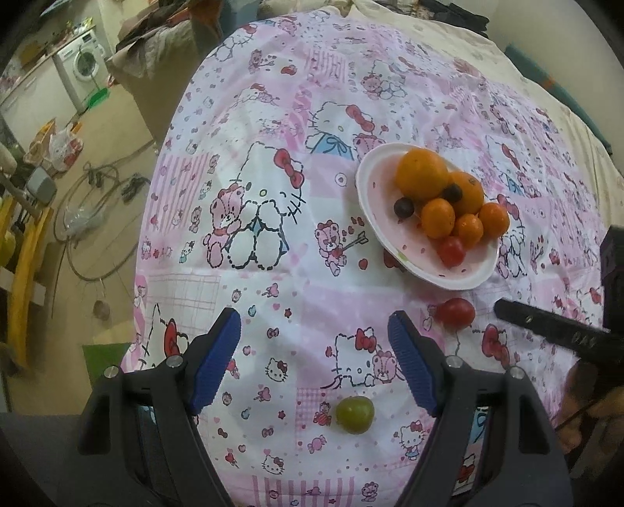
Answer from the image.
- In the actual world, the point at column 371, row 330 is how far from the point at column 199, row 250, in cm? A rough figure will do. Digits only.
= 17
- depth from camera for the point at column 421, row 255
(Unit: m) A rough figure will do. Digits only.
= 0.24
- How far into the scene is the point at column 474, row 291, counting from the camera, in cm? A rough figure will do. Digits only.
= 22
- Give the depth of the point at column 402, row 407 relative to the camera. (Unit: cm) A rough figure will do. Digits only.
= 16
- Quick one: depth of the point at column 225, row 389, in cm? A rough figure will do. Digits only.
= 15
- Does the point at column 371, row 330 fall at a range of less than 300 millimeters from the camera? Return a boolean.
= True
